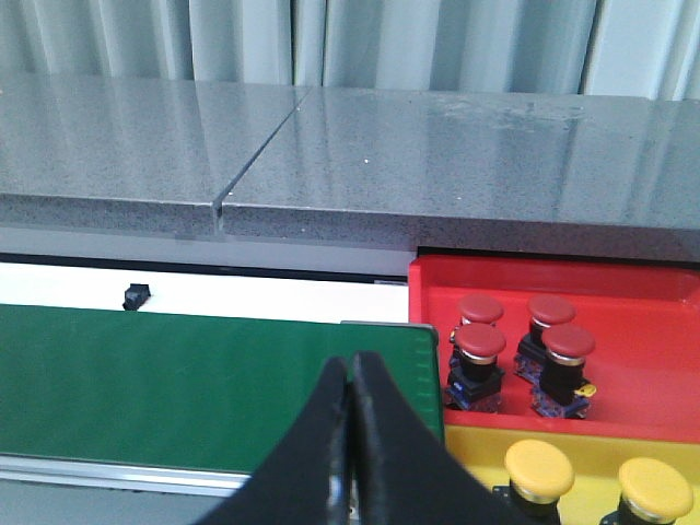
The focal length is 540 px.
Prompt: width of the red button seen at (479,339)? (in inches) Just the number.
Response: 1.5

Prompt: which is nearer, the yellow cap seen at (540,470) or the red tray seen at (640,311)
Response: yellow cap

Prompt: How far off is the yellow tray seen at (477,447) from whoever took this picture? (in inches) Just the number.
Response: 15.7

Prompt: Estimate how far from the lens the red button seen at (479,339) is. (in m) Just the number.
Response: 0.411

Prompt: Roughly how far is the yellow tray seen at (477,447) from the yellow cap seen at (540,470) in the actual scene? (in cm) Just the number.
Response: 9.5

